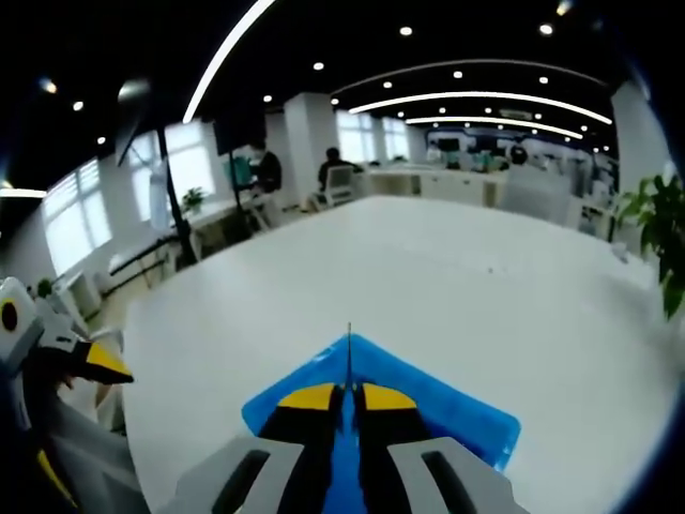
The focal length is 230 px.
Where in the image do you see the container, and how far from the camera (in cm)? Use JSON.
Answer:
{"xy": [450, 412], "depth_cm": 13.7}

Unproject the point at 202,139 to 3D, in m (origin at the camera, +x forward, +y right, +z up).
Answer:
(2.767, -2.413, 2.275)

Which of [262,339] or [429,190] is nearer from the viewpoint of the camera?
[262,339]

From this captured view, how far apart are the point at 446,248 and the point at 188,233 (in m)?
0.845

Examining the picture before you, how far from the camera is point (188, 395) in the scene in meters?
0.196

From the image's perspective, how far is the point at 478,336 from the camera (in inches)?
9.35

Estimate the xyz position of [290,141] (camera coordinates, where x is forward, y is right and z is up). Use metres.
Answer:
(3.411, -0.965, 2.323)

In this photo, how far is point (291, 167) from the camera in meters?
3.881

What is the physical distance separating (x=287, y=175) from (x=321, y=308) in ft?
13.682

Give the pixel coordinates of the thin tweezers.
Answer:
(348, 353)

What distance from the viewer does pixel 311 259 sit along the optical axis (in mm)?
499

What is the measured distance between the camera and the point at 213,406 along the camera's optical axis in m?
0.187

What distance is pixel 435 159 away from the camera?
14.333 ft

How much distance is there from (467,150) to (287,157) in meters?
3.844

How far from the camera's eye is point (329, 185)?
2.525m

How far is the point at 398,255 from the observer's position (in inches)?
18.25

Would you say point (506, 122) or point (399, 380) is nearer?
point (399, 380)

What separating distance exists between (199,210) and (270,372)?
2799mm

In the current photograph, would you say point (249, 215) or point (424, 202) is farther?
point (249, 215)
